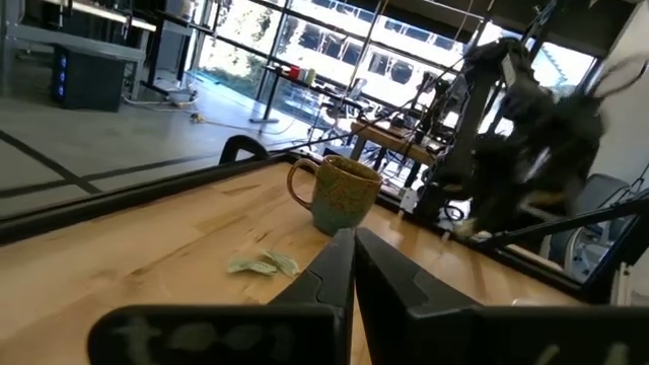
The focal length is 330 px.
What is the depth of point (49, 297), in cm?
26.3
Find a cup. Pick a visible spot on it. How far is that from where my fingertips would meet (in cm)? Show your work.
Where the fingertips would meet: pixel (357, 243), depth ~ 11.0 cm
Cup: pixel (348, 181), depth ~ 49.8 cm
Ahead = object depth - fingertip depth = 49.8 - 11.0 = 38.8 cm
Right of the fingertips ~ 2.3 cm
Down from the fingertips ~ -2.5 cm
Total distance = sqrt(ahead**2 + right**2 + down**2) = sqrt(38.8**2 + 2.3**2 + (-2.5)**2) = 38.9 cm
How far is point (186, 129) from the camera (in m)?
3.649
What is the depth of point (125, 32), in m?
3.473
